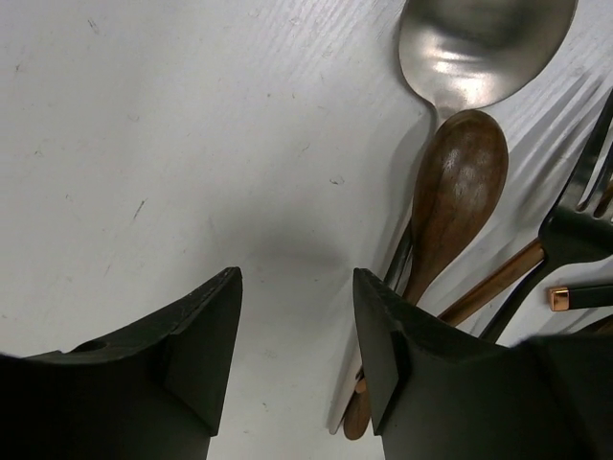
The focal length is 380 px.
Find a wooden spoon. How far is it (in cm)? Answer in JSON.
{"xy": [465, 165], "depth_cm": 12.0}
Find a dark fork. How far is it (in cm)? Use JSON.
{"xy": [576, 232], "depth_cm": 12.6}
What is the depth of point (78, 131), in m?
0.144
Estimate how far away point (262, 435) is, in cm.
20.1
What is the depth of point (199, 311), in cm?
9.8
